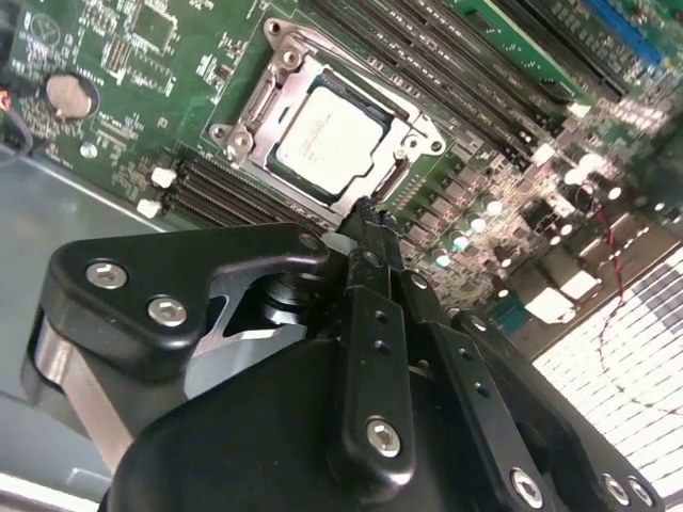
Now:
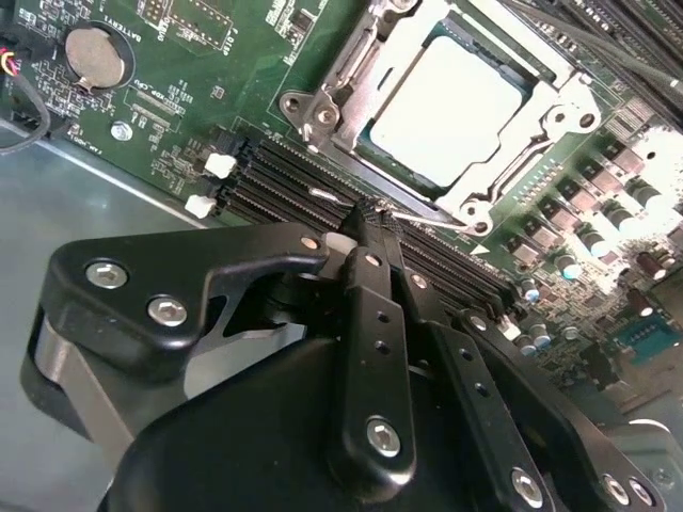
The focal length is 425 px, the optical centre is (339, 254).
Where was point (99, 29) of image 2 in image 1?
[72, 76]
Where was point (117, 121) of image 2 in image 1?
[85, 142]
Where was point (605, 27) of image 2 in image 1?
[437, 82]
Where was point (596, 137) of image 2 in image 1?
[445, 158]
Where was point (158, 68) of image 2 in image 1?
[117, 104]
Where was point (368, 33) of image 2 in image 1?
[269, 83]
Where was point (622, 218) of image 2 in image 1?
[473, 219]
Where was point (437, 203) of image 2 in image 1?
[332, 207]
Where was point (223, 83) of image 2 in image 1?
[166, 116]
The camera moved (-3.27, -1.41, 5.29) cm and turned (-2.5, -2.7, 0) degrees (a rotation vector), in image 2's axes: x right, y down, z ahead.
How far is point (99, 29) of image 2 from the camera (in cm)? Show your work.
Match in image 1: (72, 76)
Lens distortion: small
With the camera's turn undone = (72, 76) rotated by (2.5, 2.7, 0) degrees = (94, 59)
Disparity in y = 59 - 29 = 30 px
Pixels from centre = 59 - 254 = -195 px
Depth = (focal length * move down - pixels from centre * move ahead) / disparity = (425 * (-1.41) - (-195) * 5.29) / 30 = (-599.25 - (-1031.55)) / 30 = 432.3 / 30 = 14.4 cm
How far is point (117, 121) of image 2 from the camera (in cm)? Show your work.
Match in image 1: (85, 142)
Lens distortion: small
With the camera's turn undone = (85, 142) rotated by (2.5, 2.7, 0) degrees = (109, 125)
Disparity in x = 109 - 117 = -8 px, too small to triangulate
Estimated depth ≈ 16.4 cm
